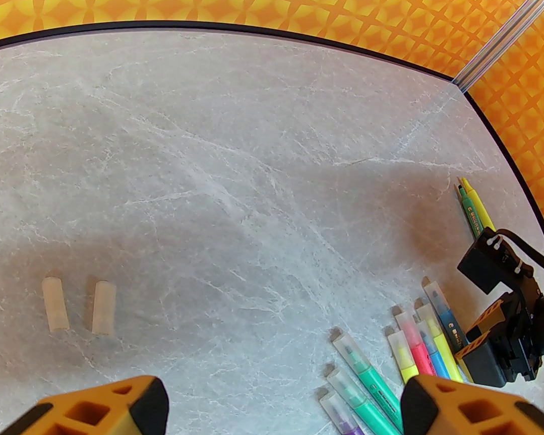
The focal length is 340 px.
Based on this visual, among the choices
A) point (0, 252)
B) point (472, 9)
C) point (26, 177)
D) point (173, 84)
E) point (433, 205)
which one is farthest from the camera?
point (472, 9)

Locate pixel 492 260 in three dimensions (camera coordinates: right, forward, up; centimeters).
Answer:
(18.8, 24.1, -3.6)

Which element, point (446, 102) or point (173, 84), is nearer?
point (173, 84)

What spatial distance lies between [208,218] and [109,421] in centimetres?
21.8

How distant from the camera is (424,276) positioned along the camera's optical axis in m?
0.334

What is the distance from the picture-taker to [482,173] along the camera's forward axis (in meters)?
0.510

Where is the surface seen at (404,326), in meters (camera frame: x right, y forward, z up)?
(0.122, 0.285, -0.101)

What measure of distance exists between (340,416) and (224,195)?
0.675 feet

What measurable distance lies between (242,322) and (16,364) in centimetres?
17.6

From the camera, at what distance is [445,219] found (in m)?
0.396

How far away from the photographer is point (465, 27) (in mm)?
554

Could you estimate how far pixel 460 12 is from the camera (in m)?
0.509

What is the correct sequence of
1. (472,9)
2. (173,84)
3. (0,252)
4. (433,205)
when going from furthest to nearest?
1. (472,9)
2. (433,205)
3. (173,84)
4. (0,252)

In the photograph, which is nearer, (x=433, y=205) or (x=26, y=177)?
(x=26, y=177)

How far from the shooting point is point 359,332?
27.4 centimetres

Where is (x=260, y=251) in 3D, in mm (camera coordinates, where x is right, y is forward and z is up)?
(-9, 276, -28)

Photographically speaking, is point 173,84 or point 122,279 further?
point 173,84

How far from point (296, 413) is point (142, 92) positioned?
0.324 metres

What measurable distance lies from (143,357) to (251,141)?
22.2 centimetres

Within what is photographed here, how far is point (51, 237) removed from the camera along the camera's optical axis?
8.39 inches

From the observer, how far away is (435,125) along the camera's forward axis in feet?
1.675

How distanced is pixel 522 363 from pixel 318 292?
8.03 inches

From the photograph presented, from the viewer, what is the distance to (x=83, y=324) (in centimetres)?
19.6
